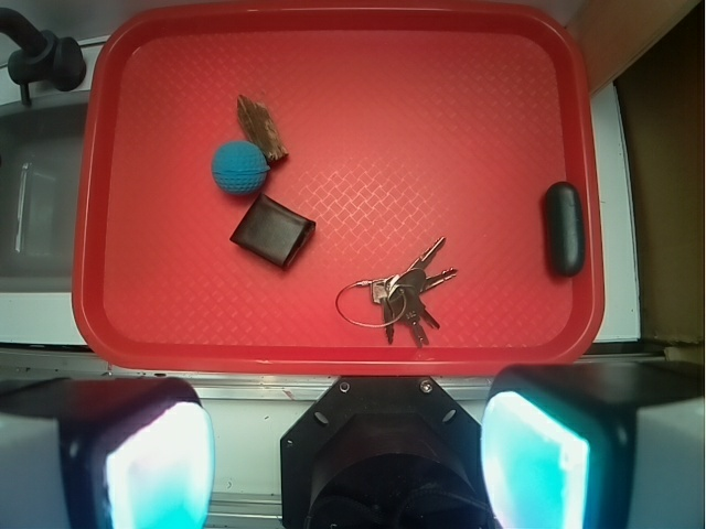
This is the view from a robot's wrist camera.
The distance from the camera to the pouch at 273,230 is 27.0 cm.
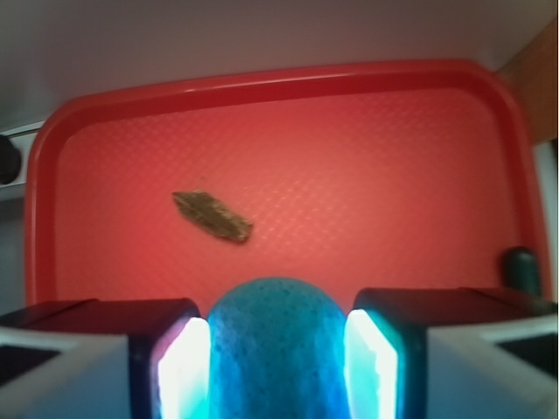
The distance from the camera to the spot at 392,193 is 23.0 cm.
